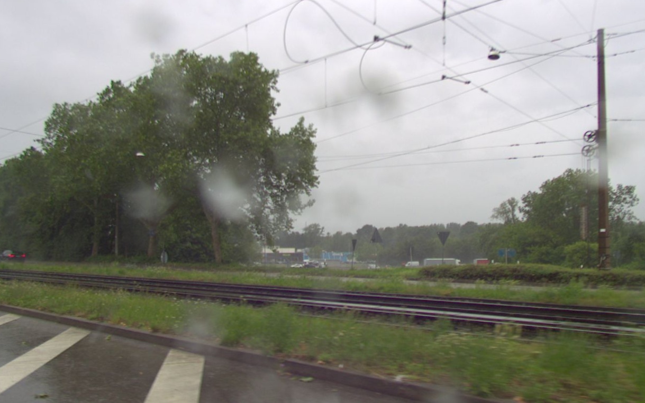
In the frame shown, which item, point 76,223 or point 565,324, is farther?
point 76,223

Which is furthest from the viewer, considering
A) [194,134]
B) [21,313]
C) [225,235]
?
[225,235]

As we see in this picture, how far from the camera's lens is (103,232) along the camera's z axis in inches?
2547

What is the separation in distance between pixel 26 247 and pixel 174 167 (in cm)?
4531

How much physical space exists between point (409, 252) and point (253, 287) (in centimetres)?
3608

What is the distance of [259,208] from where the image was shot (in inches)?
1893

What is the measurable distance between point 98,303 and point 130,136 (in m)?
35.1

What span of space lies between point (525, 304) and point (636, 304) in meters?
2.31

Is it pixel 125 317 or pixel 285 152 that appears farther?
pixel 285 152

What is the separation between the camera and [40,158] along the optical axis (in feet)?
200

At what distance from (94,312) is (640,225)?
6987cm

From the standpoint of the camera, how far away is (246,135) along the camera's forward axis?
134 feet

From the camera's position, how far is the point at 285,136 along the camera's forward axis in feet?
145

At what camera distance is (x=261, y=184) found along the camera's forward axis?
153 feet

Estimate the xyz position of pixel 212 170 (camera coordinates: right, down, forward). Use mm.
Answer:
(-11470, -3068, 55295)

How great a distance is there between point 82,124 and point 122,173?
14378mm

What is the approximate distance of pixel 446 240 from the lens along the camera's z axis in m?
39.2

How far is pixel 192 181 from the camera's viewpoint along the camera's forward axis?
42630 millimetres

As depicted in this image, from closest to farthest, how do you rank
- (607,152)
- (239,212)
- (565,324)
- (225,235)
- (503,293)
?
(565,324)
(503,293)
(607,152)
(225,235)
(239,212)

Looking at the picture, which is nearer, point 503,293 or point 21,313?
point 21,313

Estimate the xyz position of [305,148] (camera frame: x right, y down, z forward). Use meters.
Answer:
(-1.42, -4.18, 43.69)

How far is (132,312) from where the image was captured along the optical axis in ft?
31.0

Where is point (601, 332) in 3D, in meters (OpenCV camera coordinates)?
(4.36, 1.98, 8.09)
